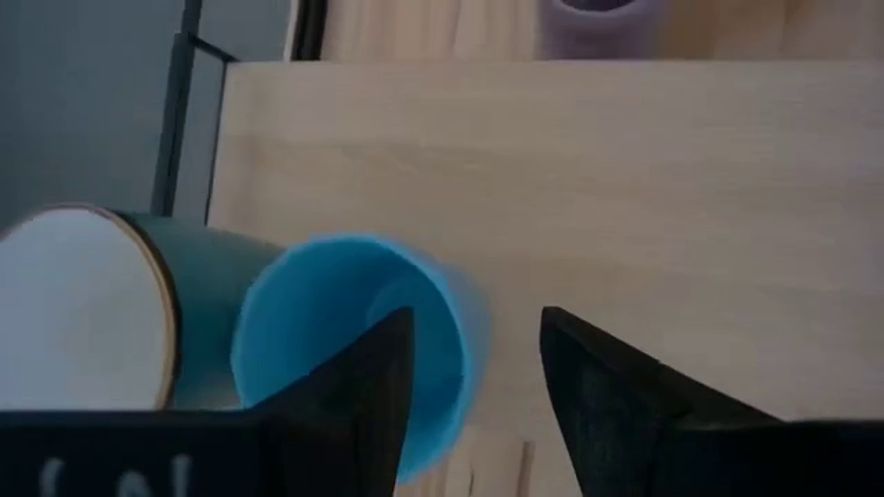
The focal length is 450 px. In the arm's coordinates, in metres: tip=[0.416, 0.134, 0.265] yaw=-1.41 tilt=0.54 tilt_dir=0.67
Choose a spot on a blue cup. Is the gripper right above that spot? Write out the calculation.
Blue cup: pixel (348, 276)
Going straight down, the gripper lands at: (533, 318)
Error right in the picture ≈ -0.069 m
Error up in the picture ≈ 0.018 m
Picture right, in the arm's axes = (cos(yaw), sin(yaw)) = (cos(-1.41), sin(-1.41)) = (0.160, -0.987)
Picture up, in the arm's axes = (-sin(yaw), cos(yaw)) = (0.987, 0.160)
Move = error right × picture right + error up × picture up = -0.069 × (0.160, -0.987) + 0.018 × (0.987, 0.160) = (0.007, 0.071) m
New position = tip + move = (0.416, 0.134) + (0.007, 0.071) = (0.423, 0.205) m
Distance to move = √(0.007² + 0.071²) = 0.071 m
Lined up (within 0.02 m)? 0.071 ≥ 0.02, so no
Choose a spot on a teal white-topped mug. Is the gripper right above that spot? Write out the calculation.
Teal white-topped mug: pixel (125, 283)
Going straight down, the gripper lands at: (533, 318)
Error right in the picture ≈ -0.117 m
Error up in the picture ≈ 0.013 m
Picture right, in the arm's axes = (cos(yaw), sin(yaw)) = (cos(-1.41), sin(-1.41)) = (0.160, -0.987)
Picture up, in the arm's axes = (-sin(yaw), cos(yaw)) = (0.987, 0.160)
Move = error right × picture right + error up × picture up = -0.117 × (0.160, -0.987) + 0.013 × (0.987, 0.160) = (-0.006, 0.118) m
New position = tip + move = (0.416, 0.134) + (-0.006, 0.118) = (0.410, 0.252) m
Distance to move = √((-0.006)² + 0.118²) = 0.118 m
Lined up (within 0.02 m)? 0.118 ≥ 0.02, so no
